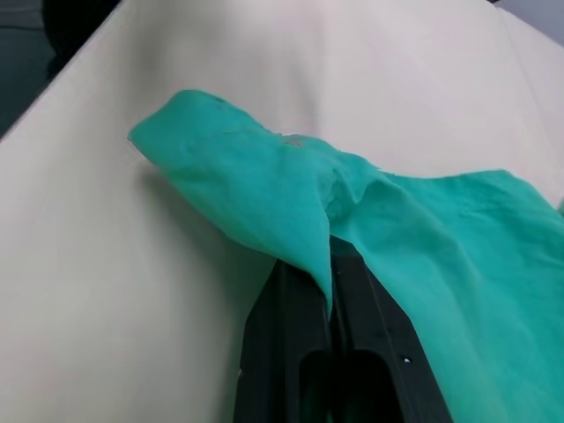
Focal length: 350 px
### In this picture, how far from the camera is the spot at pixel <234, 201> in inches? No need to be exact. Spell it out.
three inches

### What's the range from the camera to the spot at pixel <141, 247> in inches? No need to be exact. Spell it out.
four inches

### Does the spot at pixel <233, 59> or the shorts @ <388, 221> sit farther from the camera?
the spot at pixel <233, 59>

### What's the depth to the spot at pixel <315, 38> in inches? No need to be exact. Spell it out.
nine inches

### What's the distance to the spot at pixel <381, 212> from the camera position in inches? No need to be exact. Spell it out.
five inches

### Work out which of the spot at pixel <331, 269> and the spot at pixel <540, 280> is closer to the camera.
the spot at pixel <331, 269>

